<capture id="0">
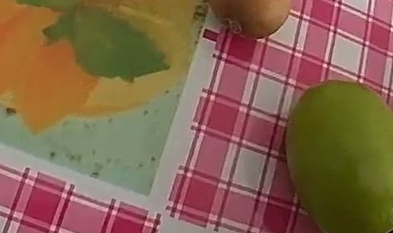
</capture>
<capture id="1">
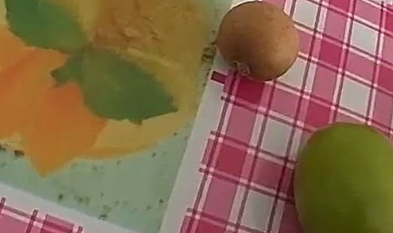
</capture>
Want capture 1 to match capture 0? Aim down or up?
down
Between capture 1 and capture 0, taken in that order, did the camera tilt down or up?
down
